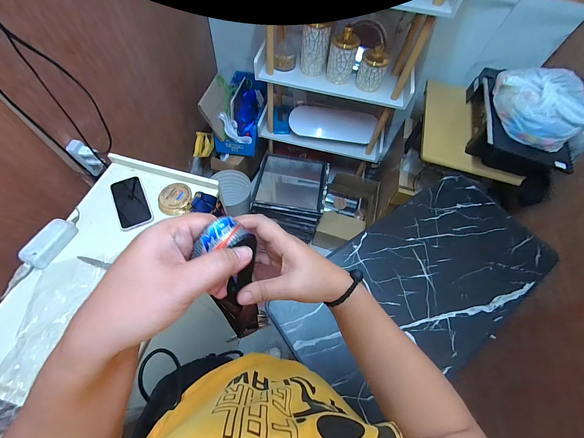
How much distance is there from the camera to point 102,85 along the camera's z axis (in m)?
0.797

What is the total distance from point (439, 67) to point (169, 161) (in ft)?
4.341

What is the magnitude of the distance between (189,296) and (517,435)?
106.6 cm

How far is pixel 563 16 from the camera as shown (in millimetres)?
1026

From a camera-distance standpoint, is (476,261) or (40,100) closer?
(40,100)

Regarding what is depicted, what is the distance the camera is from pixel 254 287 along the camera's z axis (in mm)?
273

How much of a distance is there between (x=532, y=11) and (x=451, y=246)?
1.034 metres

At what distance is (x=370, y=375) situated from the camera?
1.007 ft

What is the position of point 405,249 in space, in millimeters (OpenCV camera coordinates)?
(329, 88, 768)

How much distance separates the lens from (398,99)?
1.066 m

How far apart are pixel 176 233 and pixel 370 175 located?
64.51 inches

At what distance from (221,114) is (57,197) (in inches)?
30.15

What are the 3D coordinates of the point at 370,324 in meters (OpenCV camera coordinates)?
(0.086, 0.115, 0.289)

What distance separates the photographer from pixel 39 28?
61.9 cm

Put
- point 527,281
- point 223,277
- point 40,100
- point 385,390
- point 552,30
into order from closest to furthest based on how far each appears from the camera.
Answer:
point 223,277
point 385,390
point 40,100
point 527,281
point 552,30

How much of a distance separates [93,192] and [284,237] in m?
0.613

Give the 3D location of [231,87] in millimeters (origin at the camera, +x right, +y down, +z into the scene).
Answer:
(-313, -682, 1382)

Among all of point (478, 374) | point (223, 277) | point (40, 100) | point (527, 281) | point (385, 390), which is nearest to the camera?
point (223, 277)

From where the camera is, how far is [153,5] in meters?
0.961

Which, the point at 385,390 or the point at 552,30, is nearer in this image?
the point at 385,390

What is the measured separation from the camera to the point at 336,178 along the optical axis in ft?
4.956

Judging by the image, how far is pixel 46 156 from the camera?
70.7 cm

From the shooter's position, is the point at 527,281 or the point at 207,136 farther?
the point at 207,136
